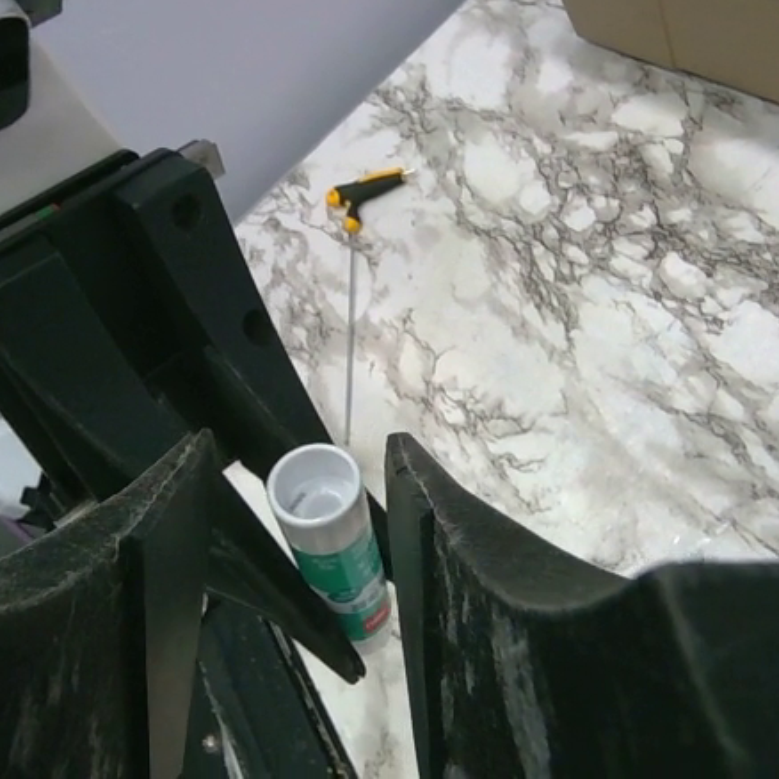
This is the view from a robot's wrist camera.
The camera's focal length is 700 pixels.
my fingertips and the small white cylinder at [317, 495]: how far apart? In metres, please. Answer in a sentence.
The distance separating the small white cylinder at [317, 495] from the fingertips is 0.011 m.
